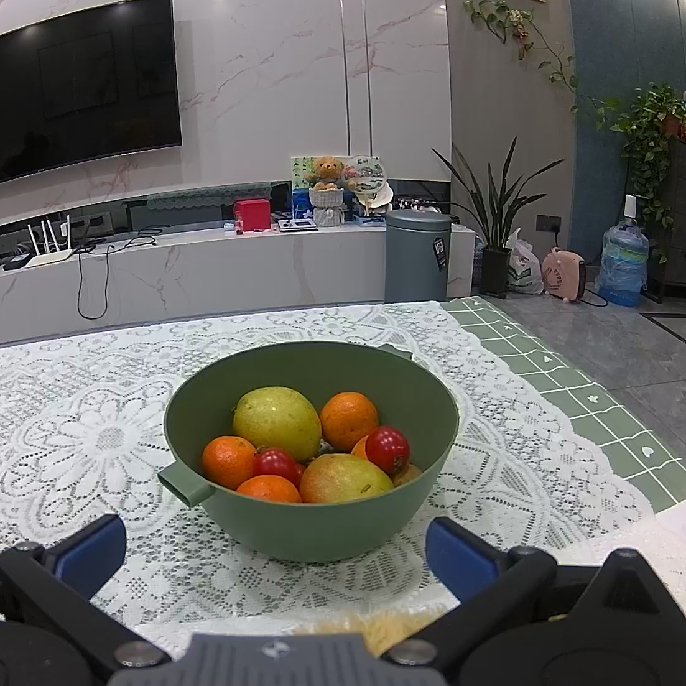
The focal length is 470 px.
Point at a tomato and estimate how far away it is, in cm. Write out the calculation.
Location: (385, 449)
Endpoints: (369, 434), (408, 463)
Span in the image = √((408 − 369)² + (463 − 434)²) = 49 px
Real span ≈ 3.3 cm
Depth = focal length × real span ÷ span in the image = 470 × 3.3 ÷ 49 = 31.7 cm
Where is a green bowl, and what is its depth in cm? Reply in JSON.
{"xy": [410, 398], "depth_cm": 35.7}
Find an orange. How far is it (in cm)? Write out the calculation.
Location: (347, 418)
Endpoints: (325, 438), (368, 399)
Span in the image = √((368 − 325)² + (438 − 399)²) = 58 px
Real span ≈ 4.6 cm
Depth = focal length × real span ÷ span in the image = 470 × 4.6 ÷ 58 = 37.3 cm
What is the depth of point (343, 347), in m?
0.390
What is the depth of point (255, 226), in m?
1.823
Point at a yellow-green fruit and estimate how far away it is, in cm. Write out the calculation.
Location: (275, 415)
Endpoints: (236, 405), (320, 434)
Span in the image = √((320 − 236)² + (434 − 405)²) = 89 px
Real span ≈ 6.8 cm
Depth = focal length × real span ÷ span in the image = 470 × 6.8 ÷ 89 = 35.9 cm
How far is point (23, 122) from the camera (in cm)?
147.9
